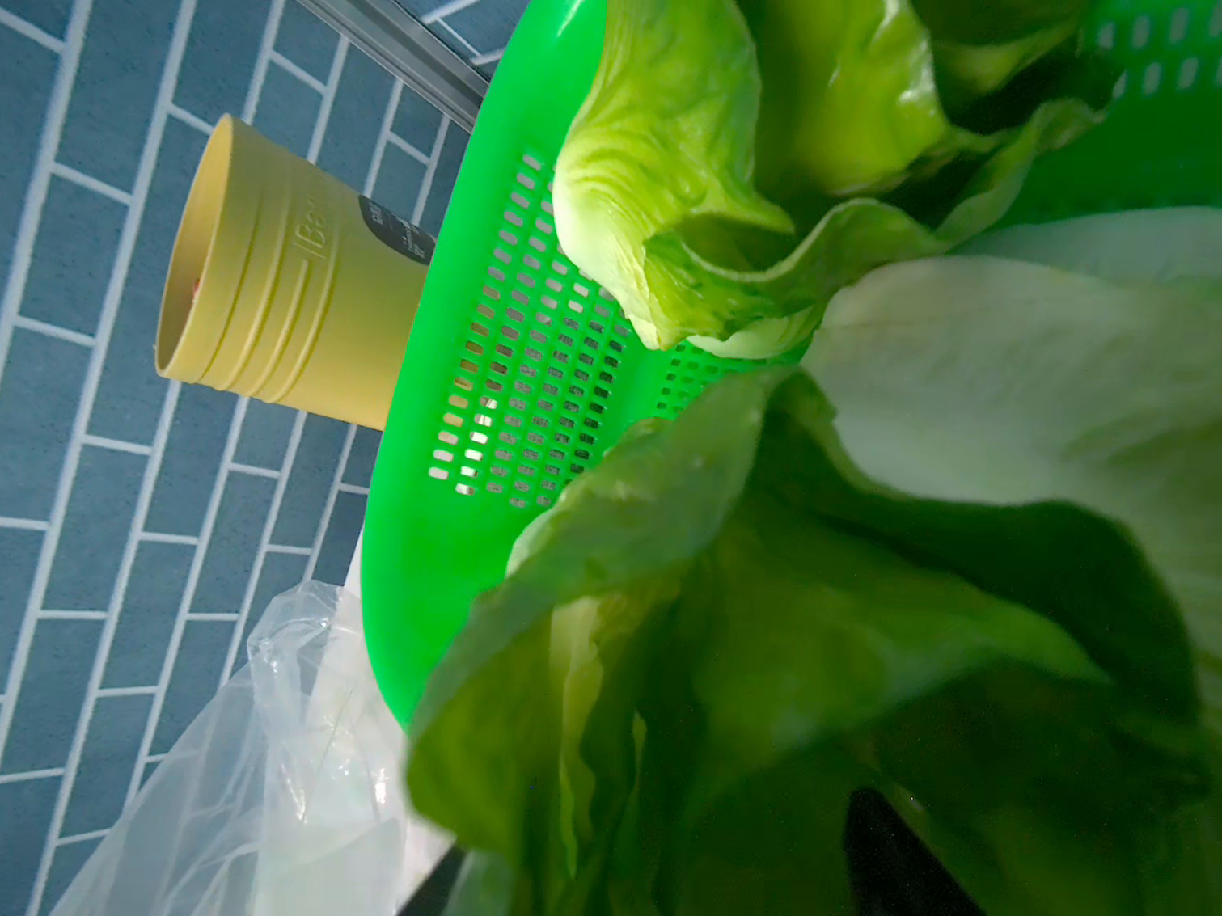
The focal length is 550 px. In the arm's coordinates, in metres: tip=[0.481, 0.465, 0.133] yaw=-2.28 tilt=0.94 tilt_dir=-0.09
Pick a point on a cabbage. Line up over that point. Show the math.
Cabbage: at (792, 146)
Going straight down, the gripper lands at: (722, 797)
Gap right in the image ≈ 0.030 m
Gap up in the image ≈ 0.113 m
Image right, in the arm's axes = (cos(yaw), sin(yaw)) = (cos(-2.28), sin(-2.28)) = (-0.651, -0.759)
Image up, in the arm's axes = (-sin(yaw), cos(yaw)) = (0.759, -0.651)
Move = gap right * image right + gap up * image up = 0.030 * (-0.651, -0.759) + 0.113 * (0.759, -0.651) = (0.066, -0.096) m
Target = tip + move = (0.481, 0.465) + (0.066, -0.096) = (0.547, 0.369) m
Distance to move = sqrt(0.066^2 + (-0.096)^2) = 0.116 m
Lined up before moving (within 0.02 m)? 0.116 >= 0.02, so no
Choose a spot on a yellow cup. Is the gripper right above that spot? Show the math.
Yellow cup: at (297, 268)
Going straight down, the gripper lands at: (722, 797)
Gap right in the image ≈ -0.187 m
Gap up in the image ≈ 0.173 m
Image right, in the arm's axes = (cos(yaw), sin(yaw)) = (cos(-2.28), sin(-2.28)) = (-0.651, -0.759)
Image up, in the arm's axes = (-sin(yaw), cos(yaw)) = (0.759, -0.651)
Move = gap right * image right + gap up * image up = -0.187 * (-0.651, -0.759) + 0.173 * (0.759, -0.651) = (0.253, 0.029) m
Target = tip + move = (0.481, 0.465) + (0.253, 0.029) = (0.734, 0.494) m
Distance to move = sqrt(0.253^2 + 0.029^2) = 0.255 m
Lined up (within 0.02 m)? 0.255 >= 0.02, so no
